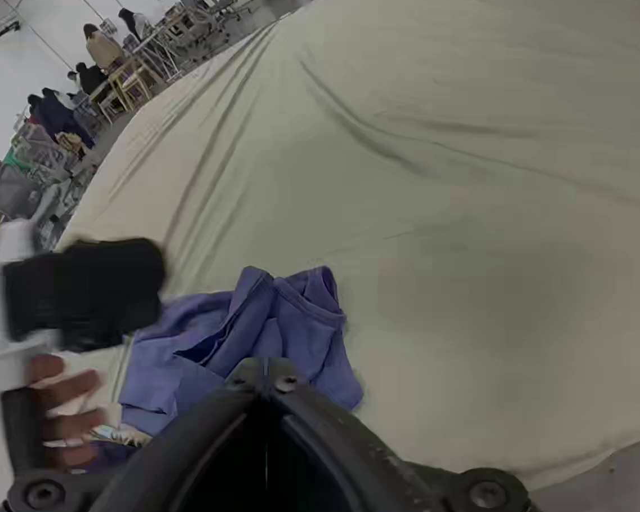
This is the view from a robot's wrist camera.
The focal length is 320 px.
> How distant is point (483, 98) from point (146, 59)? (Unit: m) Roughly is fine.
5.34 metres.
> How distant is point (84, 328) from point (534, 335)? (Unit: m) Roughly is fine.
0.32 metres.
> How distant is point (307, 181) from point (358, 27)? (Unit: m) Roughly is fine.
0.52 metres.
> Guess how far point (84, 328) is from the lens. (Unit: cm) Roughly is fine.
15 centimetres.
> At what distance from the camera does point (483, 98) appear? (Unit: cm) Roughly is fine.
36 centimetres.
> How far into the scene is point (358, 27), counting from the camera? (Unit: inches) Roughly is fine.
26 inches.
